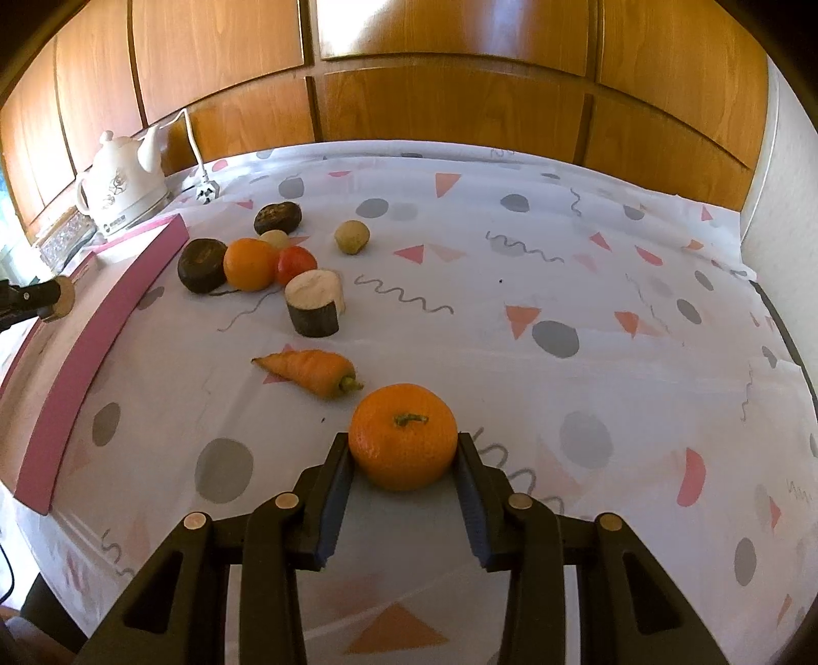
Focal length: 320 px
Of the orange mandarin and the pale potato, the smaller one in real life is the pale potato.
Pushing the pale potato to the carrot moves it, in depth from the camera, closer
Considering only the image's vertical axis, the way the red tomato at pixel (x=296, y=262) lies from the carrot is up.
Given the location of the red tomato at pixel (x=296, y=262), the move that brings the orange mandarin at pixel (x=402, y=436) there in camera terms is 66 mm left, 83 mm up and 85 mm forward.
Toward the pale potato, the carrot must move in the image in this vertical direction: up.
